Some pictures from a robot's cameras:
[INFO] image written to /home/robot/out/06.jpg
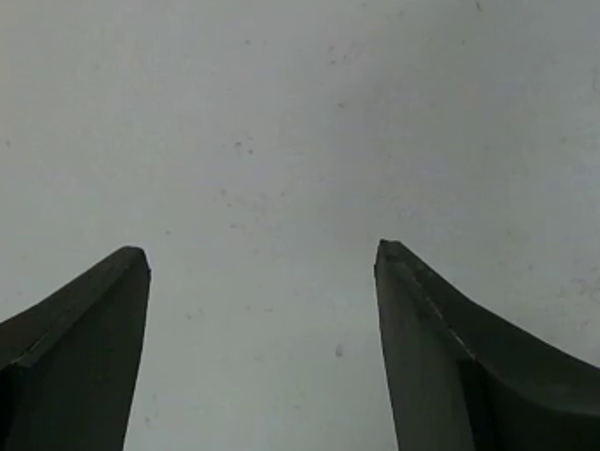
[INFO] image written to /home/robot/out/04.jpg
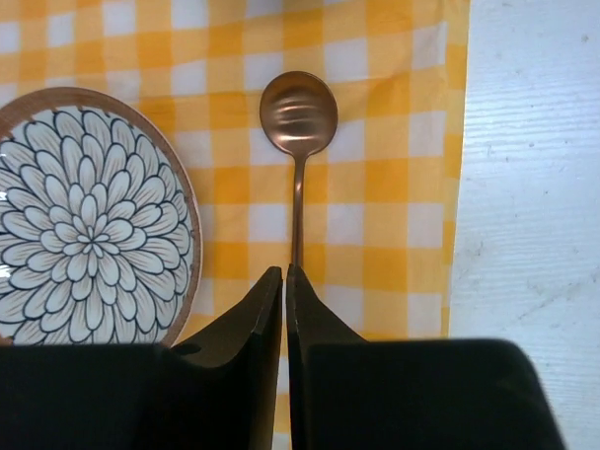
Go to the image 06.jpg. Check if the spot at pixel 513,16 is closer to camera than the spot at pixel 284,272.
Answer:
Yes
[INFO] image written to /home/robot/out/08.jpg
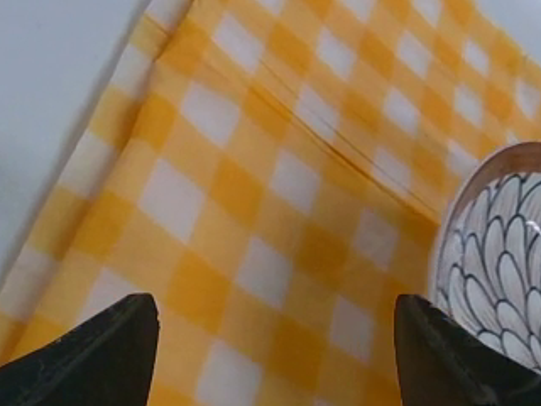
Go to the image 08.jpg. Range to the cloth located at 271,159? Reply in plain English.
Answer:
The cloth located at 271,159 appears at a camera distance of 30.0 centimetres.
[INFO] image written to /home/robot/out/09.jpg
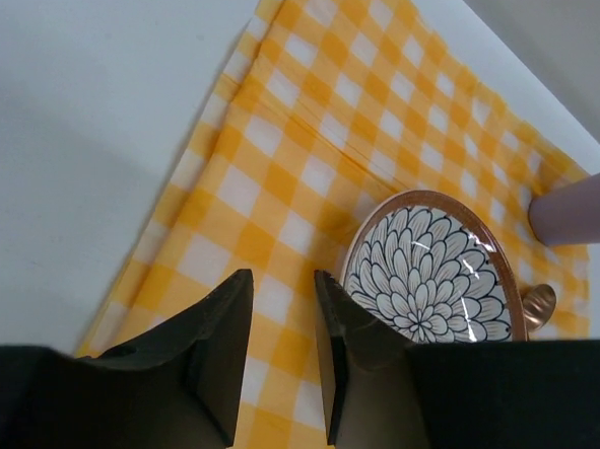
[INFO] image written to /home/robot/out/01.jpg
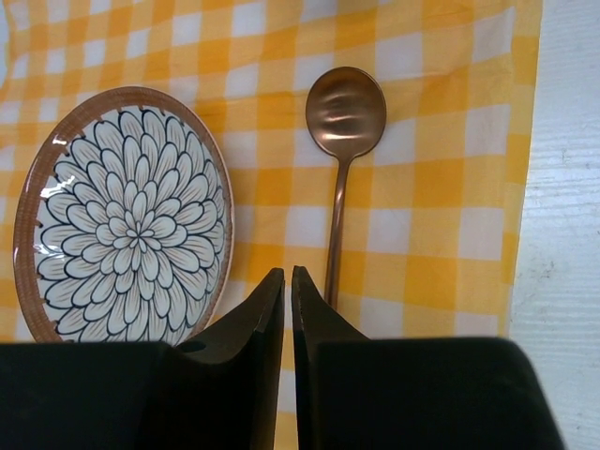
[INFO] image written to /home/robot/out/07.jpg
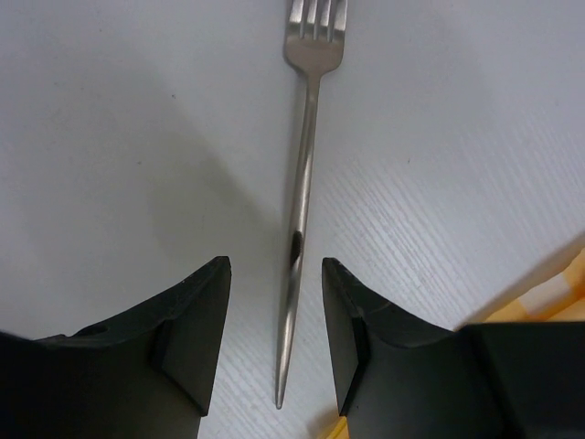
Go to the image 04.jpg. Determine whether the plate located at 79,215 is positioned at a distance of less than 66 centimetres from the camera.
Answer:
Yes
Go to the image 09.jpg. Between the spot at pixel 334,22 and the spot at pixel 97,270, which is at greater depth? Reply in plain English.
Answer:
Between the spot at pixel 334,22 and the spot at pixel 97,270, the one lying at greater depth is the spot at pixel 334,22.
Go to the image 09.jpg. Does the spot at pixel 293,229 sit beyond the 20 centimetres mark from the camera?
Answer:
Yes
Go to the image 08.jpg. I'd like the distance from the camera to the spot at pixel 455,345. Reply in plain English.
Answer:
The spot at pixel 455,345 lies at roughly 10.6 centimetres from the camera.
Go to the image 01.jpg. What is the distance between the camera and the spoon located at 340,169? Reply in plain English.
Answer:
The spoon located at 340,169 is at a depth of 22.2 centimetres.
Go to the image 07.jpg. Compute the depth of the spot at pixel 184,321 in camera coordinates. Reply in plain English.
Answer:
As far as I can tell, the spot at pixel 184,321 is 8.3 centimetres from the camera.
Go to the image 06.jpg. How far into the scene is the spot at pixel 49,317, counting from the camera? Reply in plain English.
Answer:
The estimated depth of the spot at pixel 49,317 from the camera is 10.1 centimetres.
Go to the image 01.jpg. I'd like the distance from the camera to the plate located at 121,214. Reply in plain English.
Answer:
The plate located at 121,214 appears at a camera distance of 28.7 centimetres.
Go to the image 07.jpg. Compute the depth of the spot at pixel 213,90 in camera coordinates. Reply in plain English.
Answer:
The camera sees the spot at pixel 213,90 at a depth of 16.6 centimetres.
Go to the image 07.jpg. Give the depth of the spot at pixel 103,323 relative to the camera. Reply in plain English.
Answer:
The scene depth at the spot at pixel 103,323 is 7.9 centimetres.
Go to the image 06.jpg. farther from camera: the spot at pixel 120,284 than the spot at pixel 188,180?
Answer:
No
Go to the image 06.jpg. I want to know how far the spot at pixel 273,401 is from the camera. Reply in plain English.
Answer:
Looking through the camera, the spot at pixel 273,401 is about 26.1 centimetres away.
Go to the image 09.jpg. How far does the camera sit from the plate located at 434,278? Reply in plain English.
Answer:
The image puts the plate located at 434,278 at a depth of 33.6 centimetres.
